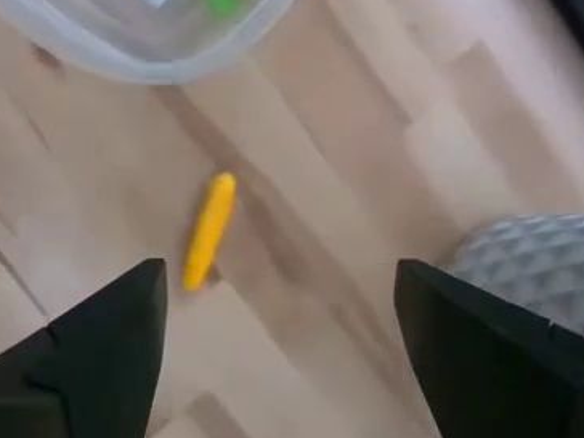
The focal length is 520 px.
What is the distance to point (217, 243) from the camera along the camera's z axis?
0.972ft

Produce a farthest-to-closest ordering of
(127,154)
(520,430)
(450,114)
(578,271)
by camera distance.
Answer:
1. (450,114)
2. (127,154)
3. (578,271)
4. (520,430)

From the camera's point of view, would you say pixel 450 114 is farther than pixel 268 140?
Yes

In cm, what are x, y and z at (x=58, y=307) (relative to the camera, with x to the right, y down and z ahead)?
(-12.6, 4.8, 27.4)

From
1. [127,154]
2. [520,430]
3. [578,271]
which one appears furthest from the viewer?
[127,154]

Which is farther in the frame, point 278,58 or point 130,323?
point 278,58

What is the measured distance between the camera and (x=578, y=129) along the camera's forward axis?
14.95 inches

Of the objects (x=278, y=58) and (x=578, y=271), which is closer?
(x=578, y=271)

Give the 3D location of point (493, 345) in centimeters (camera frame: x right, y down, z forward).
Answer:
(2.9, 1.8, 8.0)

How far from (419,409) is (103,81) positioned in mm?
281

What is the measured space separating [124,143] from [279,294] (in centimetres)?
12.7

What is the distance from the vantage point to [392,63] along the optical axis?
12.92 inches

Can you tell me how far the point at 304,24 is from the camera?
0.30m

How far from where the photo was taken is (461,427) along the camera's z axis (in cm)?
8.9

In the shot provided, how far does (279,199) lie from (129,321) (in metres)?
0.24

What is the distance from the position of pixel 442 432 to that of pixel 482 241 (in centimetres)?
25.8

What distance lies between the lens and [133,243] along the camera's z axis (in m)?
0.29

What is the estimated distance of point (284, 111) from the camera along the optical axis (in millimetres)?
307

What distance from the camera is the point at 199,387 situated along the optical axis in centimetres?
30.7

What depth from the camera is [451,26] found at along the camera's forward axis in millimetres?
343

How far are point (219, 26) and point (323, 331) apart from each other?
191 millimetres

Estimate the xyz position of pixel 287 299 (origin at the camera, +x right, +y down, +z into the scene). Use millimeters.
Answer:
(-3, 48, 321)

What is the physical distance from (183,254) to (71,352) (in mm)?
237
